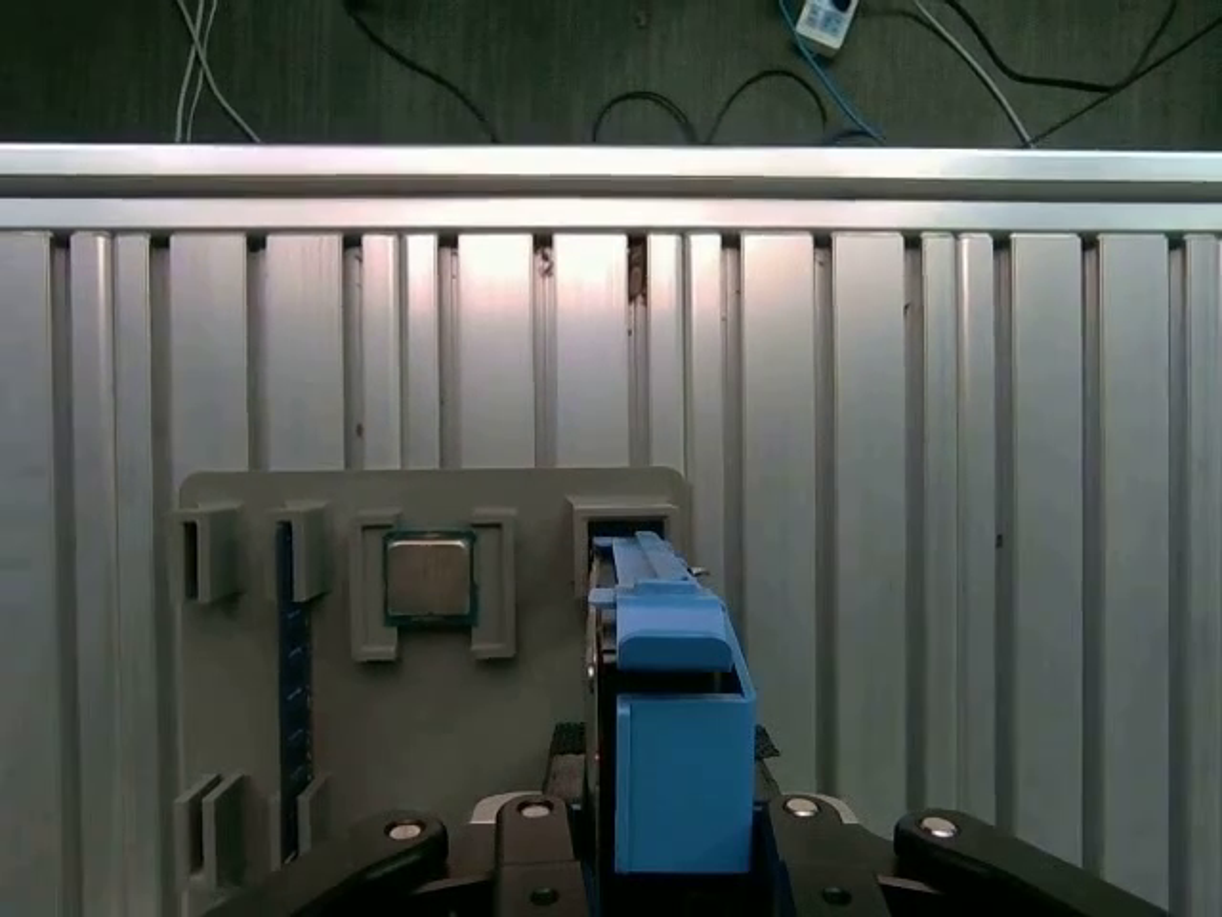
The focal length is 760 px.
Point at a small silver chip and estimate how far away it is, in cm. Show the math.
Location: (426, 564)
Edges: (386, 577), (470, 577)
Apparent size = 470 − 386 = 84 px
Real size ≈ 3.3 cm
Depth = focal length × real size ÷ apparent size = 760 × 3.3 ÷ 84 = 29.9 cm
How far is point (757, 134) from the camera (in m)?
1.165
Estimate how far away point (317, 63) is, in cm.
113.4
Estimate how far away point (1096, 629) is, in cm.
33.4
